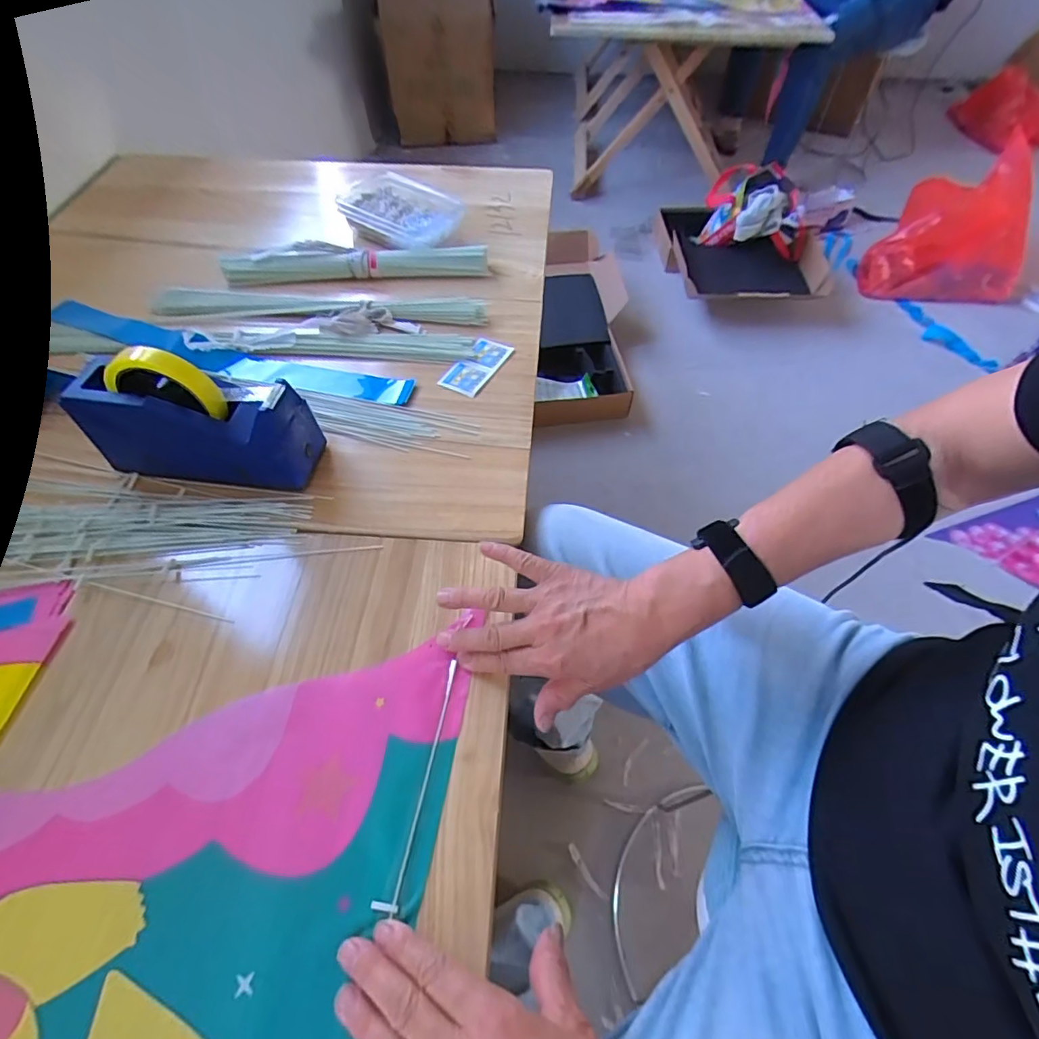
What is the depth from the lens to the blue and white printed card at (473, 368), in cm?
64.8
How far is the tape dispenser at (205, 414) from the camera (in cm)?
50.6
